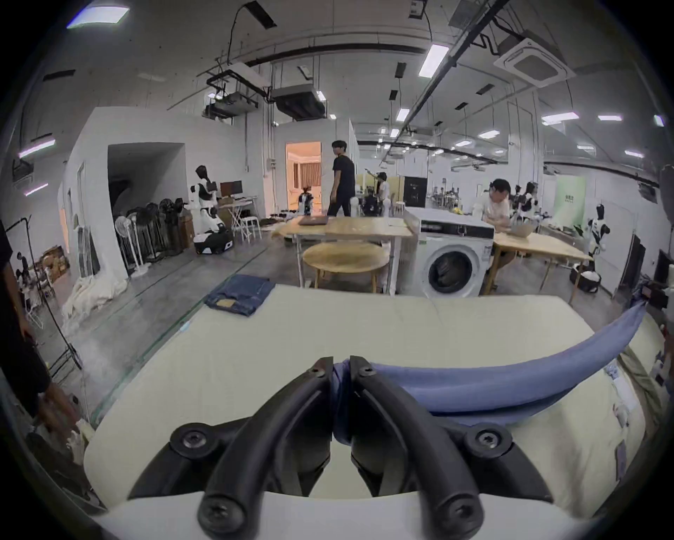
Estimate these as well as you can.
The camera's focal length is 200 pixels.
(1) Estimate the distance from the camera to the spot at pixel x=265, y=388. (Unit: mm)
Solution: approximately 429 mm
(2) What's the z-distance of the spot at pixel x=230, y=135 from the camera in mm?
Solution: approximately 4197 mm
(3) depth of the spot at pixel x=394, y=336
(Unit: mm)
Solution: approximately 623 mm
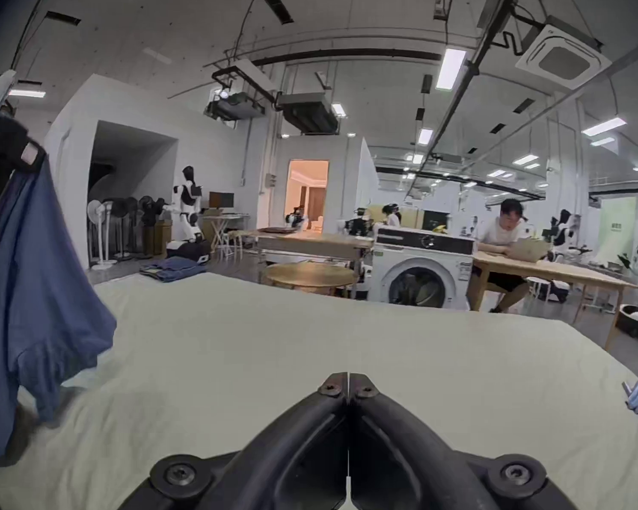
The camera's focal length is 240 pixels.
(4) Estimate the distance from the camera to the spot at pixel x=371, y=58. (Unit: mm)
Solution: approximately 4757 mm
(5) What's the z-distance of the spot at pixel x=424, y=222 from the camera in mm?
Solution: approximately 6995 mm
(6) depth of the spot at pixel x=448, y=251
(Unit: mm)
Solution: approximately 1211 mm
